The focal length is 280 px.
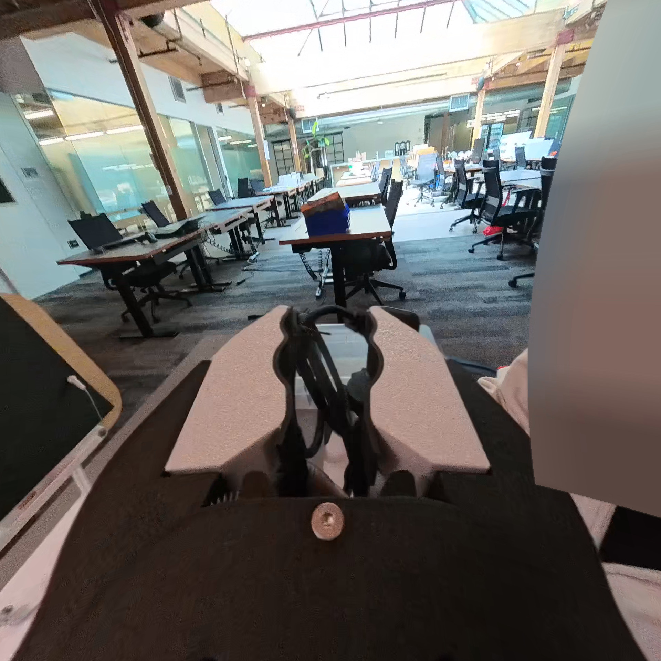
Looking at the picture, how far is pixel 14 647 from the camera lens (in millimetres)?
335

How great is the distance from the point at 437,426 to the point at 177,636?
0.06 meters

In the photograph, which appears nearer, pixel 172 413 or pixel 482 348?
pixel 172 413

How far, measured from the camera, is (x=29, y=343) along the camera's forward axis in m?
0.37

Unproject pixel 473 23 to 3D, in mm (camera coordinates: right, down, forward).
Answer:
(2494, -5345, 4824)

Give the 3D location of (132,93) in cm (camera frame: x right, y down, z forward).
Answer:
(-251.1, -301.4, 352.1)

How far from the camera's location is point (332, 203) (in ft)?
5.74

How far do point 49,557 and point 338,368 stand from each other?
577 mm

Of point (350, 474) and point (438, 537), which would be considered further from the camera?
point (350, 474)

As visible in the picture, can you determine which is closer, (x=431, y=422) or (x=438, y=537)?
(x=438, y=537)

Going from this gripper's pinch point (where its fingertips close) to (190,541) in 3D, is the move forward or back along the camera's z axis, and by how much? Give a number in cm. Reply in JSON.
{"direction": "back", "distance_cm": 9.7}

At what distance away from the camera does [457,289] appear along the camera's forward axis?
268.5 centimetres

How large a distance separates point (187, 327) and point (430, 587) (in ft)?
9.60

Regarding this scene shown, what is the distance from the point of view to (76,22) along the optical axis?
3.25 meters

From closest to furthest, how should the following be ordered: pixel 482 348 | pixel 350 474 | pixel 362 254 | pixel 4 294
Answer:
pixel 350 474, pixel 4 294, pixel 482 348, pixel 362 254

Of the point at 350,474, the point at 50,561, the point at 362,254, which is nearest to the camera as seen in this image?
the point at 350,474

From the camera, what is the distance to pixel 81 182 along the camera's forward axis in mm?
4340

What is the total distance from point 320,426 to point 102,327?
348.9 cm

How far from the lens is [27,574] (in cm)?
39.8

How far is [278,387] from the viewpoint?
0.08 m

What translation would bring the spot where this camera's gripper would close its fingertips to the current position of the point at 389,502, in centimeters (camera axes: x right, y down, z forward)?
(1.2, 4.2, -9.1)

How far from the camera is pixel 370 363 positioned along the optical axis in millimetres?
103

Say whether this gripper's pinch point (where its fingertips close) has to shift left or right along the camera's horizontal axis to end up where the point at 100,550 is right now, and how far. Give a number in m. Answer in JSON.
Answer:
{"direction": "left", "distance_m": 0.040}

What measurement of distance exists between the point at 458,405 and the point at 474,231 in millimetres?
4896

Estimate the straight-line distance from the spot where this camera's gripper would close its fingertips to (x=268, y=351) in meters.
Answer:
0.05

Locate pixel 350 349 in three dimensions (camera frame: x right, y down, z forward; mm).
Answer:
(55, 54, 767)

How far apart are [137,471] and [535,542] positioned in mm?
80
